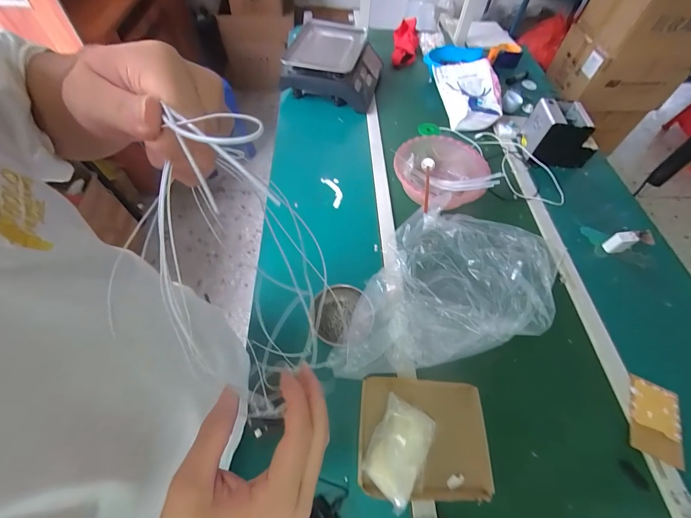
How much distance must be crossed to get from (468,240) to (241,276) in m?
1.205

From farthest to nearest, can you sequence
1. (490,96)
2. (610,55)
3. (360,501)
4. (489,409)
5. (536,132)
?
(610,55) → (490,96) → (536,132) → (489,409) → (360,501)

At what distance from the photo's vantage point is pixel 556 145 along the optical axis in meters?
0.946

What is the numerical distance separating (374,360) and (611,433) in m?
0.494

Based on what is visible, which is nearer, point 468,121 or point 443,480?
point 443,480

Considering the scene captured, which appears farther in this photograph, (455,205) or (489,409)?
(455,205)

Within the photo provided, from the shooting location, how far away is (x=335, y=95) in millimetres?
1086

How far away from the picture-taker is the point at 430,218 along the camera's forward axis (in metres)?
0.791

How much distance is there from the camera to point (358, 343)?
0.568 meters

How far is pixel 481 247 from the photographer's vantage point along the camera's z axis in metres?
0.790

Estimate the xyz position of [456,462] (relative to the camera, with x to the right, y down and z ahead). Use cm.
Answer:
(19.3, 35.4, 54.5)

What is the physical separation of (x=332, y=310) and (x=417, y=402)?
0.244 m

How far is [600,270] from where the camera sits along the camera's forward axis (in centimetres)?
80.4

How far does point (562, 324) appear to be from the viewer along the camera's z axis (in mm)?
710

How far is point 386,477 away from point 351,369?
16.8cm

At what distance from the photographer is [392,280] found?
2.231 feet

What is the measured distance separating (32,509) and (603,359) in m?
0.890

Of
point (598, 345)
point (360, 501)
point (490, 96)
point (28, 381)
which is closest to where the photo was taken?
point (28, 381)

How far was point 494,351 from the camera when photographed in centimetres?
66.4

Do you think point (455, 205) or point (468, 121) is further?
point (468, 121)

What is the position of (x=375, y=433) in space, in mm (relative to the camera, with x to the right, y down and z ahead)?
(52, 303, 542)

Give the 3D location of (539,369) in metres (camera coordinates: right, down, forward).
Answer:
(0.413, 0.235, 0.662)

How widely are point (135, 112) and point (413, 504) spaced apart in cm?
63.0
